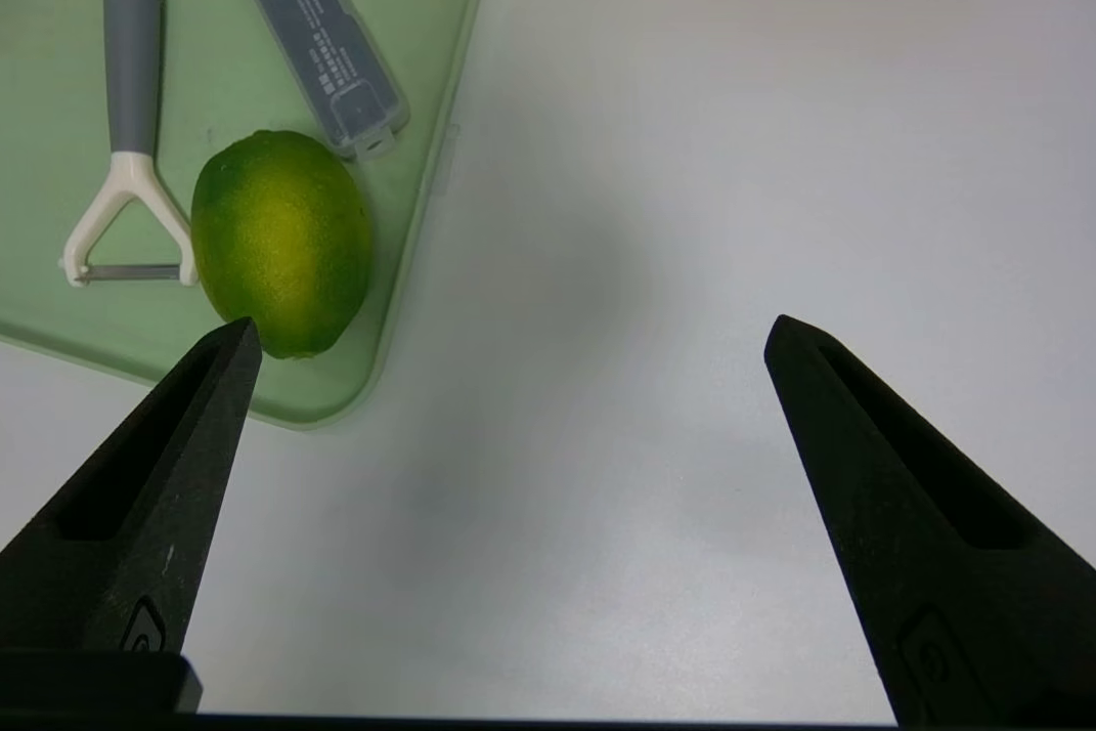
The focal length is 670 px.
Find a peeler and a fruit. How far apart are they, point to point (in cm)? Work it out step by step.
Peeler: at (132, 189), depth ≈ 29.1 cm
Fruit: at (281, 225), depth ≈ 22.5 cm
Difference in the image plane ≈ 8.9 cm
Depth difference = 29.1 − 22.5 = 6.6 cm
Straight-line distance = √(difference in the image plane² + depth difference²) = √(8.9² + 6.6²) = 11.1 cm
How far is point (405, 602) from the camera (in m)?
0.275
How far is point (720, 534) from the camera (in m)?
0.253
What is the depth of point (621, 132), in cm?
26.6
